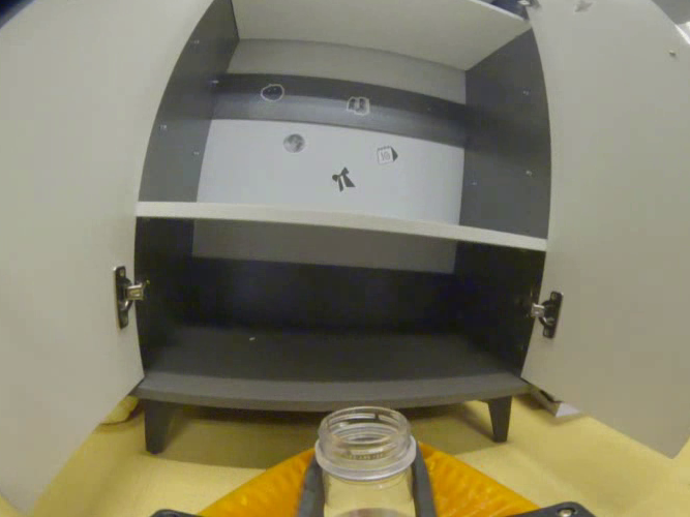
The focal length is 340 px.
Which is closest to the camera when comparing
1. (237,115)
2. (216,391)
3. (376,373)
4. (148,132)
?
(148,132)

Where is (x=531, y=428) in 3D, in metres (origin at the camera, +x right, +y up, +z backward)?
(0.305, -0.314, -0.413)

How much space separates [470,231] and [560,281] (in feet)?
0.430

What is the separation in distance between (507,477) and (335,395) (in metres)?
0.270

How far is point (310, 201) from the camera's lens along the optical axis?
593 mm

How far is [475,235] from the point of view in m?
0.322

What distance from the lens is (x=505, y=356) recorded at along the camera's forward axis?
404mm

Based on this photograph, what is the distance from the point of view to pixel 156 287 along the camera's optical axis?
0.365 meters

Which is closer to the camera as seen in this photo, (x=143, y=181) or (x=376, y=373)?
(x=143, y=181)

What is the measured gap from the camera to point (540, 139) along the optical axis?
380 mm

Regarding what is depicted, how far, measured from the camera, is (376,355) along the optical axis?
0.450 metres

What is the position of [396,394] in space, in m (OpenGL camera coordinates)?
(0.057, -0.174, -0.341)

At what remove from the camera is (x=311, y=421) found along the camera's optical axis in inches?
17.53

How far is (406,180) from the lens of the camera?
2.027 feet

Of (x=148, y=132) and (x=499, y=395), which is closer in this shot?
(x=148, y=132)

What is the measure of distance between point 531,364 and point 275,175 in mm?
531

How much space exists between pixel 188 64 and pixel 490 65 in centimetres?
53.7

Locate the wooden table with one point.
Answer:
(612,484)
